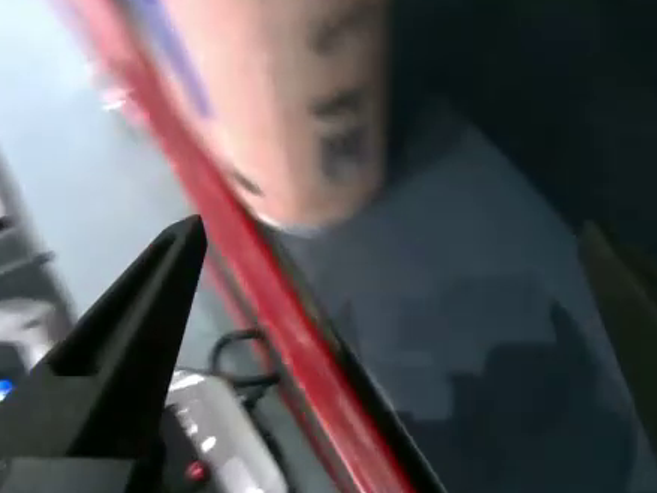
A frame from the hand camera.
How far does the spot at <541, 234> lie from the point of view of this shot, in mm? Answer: 250
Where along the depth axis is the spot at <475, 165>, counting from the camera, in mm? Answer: 273
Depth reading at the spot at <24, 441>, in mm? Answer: 69
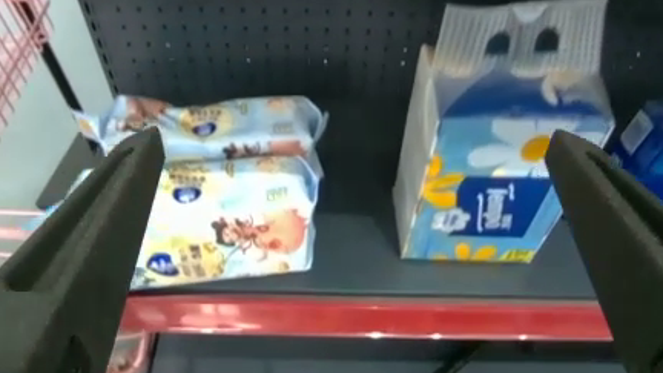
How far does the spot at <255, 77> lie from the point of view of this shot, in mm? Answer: 662
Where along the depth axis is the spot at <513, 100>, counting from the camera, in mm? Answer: 394
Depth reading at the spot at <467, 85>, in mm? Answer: 398
